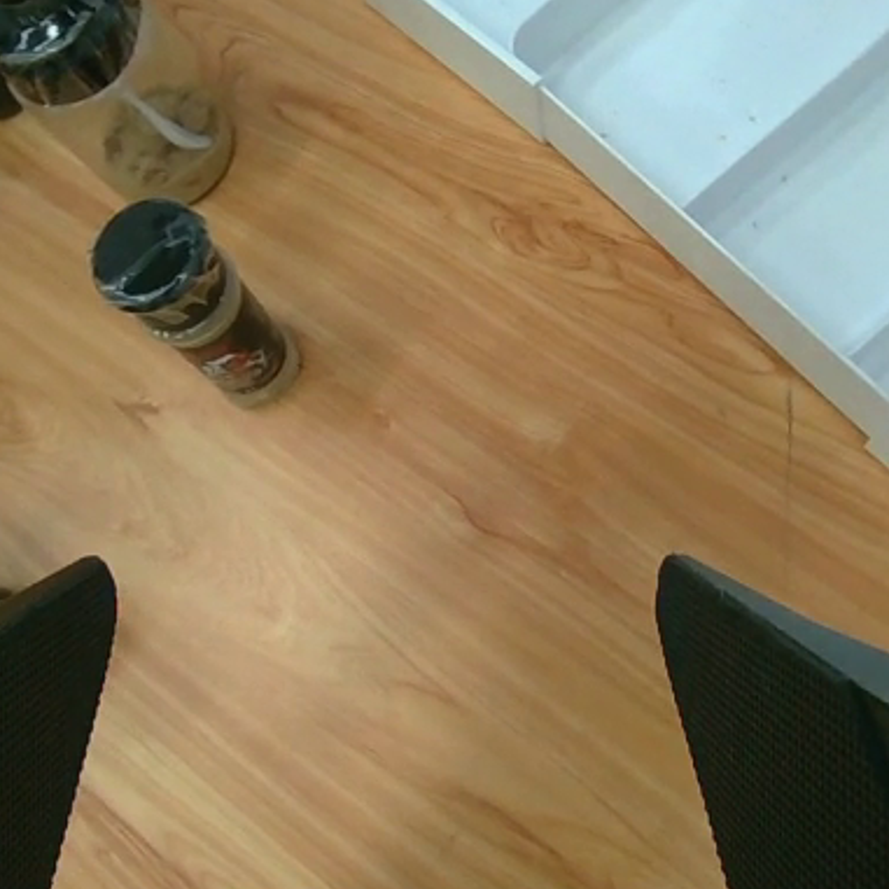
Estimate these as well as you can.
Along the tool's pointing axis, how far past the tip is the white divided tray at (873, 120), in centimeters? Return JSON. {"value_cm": 25.3}
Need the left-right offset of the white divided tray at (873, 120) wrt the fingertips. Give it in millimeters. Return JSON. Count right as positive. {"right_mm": 190}
